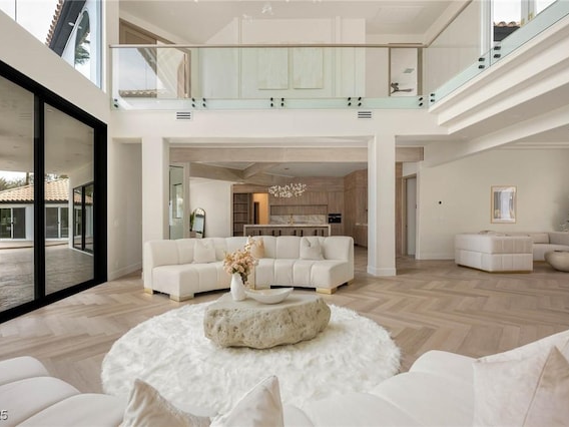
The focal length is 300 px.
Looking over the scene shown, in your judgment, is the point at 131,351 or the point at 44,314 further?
the point at 44,314

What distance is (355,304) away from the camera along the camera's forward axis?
4.04 metres

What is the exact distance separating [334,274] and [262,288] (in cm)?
116

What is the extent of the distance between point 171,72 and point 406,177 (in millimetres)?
6780

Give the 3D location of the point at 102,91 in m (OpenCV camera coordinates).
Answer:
(-3.26, -2.18, 5.21)

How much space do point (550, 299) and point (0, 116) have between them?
24.7 feet

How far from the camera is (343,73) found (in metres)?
5.71

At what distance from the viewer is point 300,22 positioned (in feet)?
24.0

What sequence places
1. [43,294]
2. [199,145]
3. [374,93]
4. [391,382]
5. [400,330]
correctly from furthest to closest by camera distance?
[199,145]
[374,93]
[43,294]
[400,330]
[391,382]

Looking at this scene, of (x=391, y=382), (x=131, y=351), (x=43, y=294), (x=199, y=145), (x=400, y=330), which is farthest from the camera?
(x=199, y=145)

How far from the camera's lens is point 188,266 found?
179 inches

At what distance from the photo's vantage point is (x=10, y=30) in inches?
125

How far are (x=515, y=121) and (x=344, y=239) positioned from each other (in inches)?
132

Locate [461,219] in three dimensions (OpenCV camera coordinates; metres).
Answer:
(4.72, 0.15, 8.22)

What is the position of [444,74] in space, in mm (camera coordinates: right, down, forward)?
(2777, -2422, 5345)

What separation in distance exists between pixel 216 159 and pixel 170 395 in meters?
5.95

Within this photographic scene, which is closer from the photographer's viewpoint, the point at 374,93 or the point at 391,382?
the point at 391,382

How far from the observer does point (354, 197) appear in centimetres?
1104

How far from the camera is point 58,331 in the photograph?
2957mm

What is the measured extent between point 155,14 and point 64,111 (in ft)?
12.3

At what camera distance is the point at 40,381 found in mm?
1315

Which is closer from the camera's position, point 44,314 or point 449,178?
point 44,314

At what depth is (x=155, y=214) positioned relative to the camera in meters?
5.58
